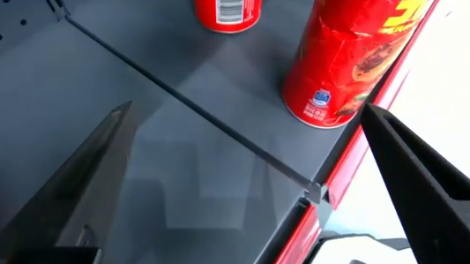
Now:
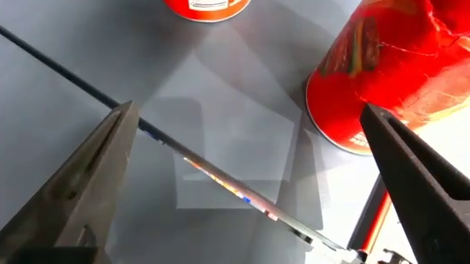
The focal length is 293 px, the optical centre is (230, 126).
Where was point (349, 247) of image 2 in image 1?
[315, 181]
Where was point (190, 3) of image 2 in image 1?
[217, 19]
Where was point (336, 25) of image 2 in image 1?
hidden
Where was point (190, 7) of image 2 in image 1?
[217, 21]
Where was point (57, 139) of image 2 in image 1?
[122, 101]
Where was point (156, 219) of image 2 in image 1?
[184, 153]
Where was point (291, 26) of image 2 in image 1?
[287, 38]
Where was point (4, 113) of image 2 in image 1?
[88, 83]
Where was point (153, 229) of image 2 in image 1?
[182, 159]
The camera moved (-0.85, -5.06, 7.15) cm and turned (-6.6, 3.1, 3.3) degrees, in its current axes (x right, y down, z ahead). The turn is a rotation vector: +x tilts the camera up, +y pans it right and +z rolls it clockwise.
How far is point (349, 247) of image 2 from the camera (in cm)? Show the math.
Match in image 1: (315, 181)
Lens distortion: small
Without the rotation = (315, 181) rotated by (6.6, -3.1, -3.3) degrees = (299, 142)
Parallax in y = 142 - 247 = -105 px
Pixels from centre = 142 - 126 = 16 px
Depth = (focal length · move down - pixels from centre · move ahead) / parallax = (293 · (-5.06) - 16 · 7.15) / (-105) = (-1482.58 - 114.4) / (-105) = -1596.98 / (-105) = 15.2 cm
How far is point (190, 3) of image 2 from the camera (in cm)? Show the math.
Match in image 1: (217, 19)
Lens distortion: small
Without the rotation = (217, 19) rotated by (6.6, -3.1, -3.3) degrees = (192, -20)
Parallax in y = -20 - 3 = -23 px
Pixels from centre = -20 - 126 = -146 px
Depth = (focal length · move down - pixels from centre · move ahead) / parallax = (293 · (-5.06) - (-146) · 7.15) / (-23) = (-1482.58 - (-1043.9)) / (-23) = -438.68 / (-23) = 19.1 cm
